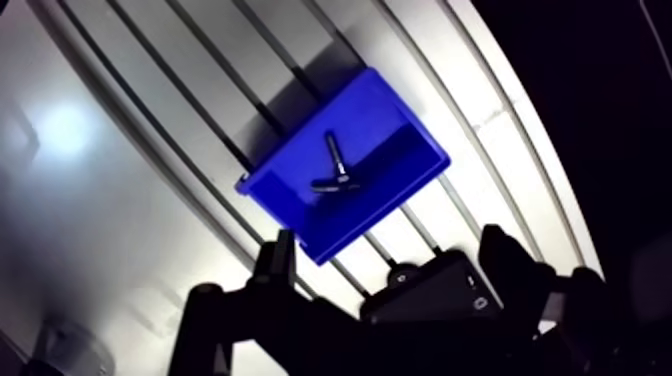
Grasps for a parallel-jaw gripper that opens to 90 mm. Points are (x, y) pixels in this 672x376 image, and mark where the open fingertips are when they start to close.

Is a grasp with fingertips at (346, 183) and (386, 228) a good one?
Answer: Yes

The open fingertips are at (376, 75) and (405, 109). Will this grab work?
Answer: No

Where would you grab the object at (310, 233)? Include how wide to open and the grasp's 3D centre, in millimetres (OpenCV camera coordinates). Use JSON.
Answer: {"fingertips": [[290, 117], [311, 138]], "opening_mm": 25, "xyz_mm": [-18, -54, 321]}

